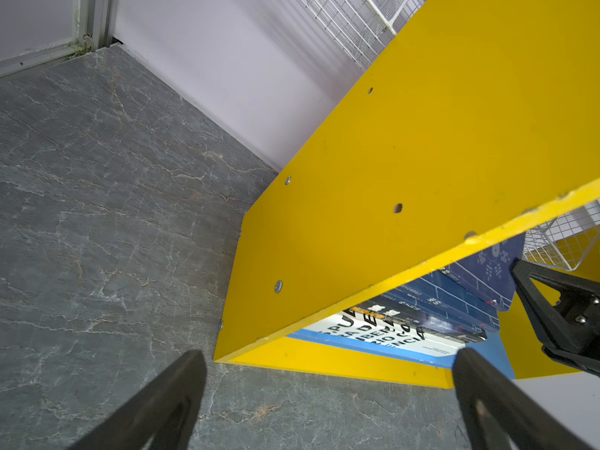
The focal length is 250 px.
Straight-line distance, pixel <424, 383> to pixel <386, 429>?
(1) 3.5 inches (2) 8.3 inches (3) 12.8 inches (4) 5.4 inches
4
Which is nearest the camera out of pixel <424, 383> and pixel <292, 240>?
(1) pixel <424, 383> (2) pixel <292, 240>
2
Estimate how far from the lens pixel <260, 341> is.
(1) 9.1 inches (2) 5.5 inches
1
